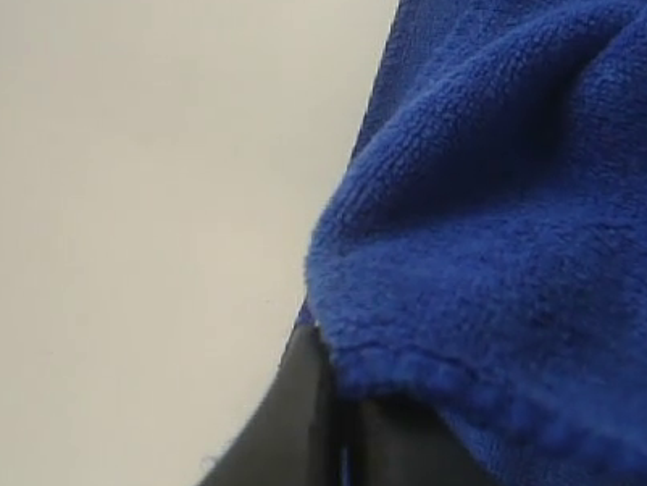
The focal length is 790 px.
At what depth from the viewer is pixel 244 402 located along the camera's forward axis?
0.714ft

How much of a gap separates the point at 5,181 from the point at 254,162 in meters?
0.109

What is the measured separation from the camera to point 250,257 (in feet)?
0.724

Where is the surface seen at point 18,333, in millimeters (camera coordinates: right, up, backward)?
(-101, -30, -270)

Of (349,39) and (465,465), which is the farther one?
(349,39)

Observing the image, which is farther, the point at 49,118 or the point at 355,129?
the point at 49,118

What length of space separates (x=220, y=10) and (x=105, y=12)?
50 millimetres

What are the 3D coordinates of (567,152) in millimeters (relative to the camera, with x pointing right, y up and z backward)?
(46, 17, -147)

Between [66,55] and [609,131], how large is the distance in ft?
0.635

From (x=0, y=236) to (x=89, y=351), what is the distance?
61 millimetres

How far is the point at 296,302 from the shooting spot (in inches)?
8.28

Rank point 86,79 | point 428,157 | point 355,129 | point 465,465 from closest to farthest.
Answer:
point 465,465
point 428,157
point 355,129
point 86,79

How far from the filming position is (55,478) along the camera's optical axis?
25.3 centimetres

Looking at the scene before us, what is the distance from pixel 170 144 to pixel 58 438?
0.097m

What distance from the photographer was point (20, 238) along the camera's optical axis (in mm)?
275

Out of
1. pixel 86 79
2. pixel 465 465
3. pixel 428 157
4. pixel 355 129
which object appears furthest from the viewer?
pixel 86 79

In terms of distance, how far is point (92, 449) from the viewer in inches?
9.70

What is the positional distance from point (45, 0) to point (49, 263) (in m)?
0.094

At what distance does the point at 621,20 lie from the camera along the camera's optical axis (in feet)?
0.500

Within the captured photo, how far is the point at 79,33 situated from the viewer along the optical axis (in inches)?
10.56

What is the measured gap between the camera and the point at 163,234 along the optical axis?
240 millimetres

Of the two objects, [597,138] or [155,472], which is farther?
[155,472]

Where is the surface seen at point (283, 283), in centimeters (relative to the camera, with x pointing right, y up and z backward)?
(-1.1, -1.1, -21.4)
